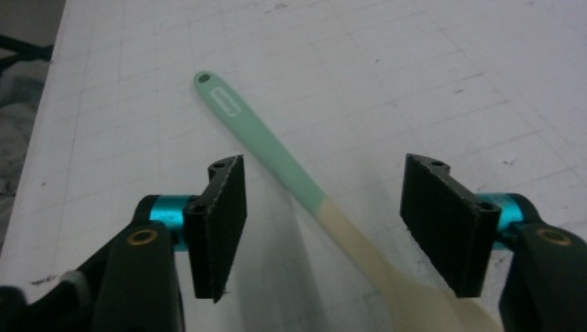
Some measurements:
### I need the actual distance from the spot at pixel column 565, row 144 to the spoon near column 314, row 201, not the on-screen one.
[a] 29 cm
[b] 11 cm
[c] 18 cm
[d] 47 cm
b

### I'd like the distance from the camera to the spot at pixel column 169, row 210.
[a] 18 cm
[b] 11 cm
[c] 7 cm
c

### Report the depth value at the spot at pixel column 103, row 22.
[a] 10 cm
[b] 22 cm
b

